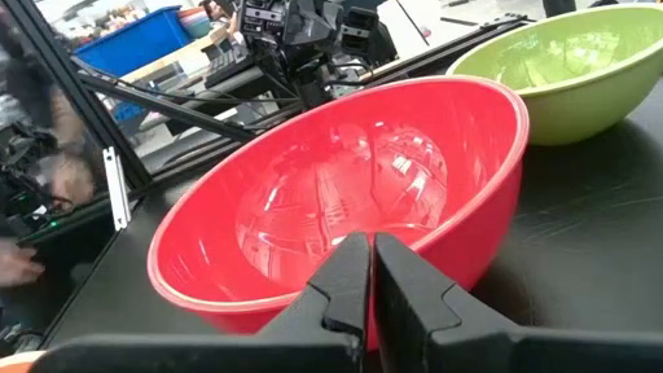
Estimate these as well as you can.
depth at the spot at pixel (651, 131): 13.8in
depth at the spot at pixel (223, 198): 13.6in
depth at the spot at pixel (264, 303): 7.5in
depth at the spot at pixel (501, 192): 8.0in
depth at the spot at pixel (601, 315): 8.8in
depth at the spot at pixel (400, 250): 3.6in
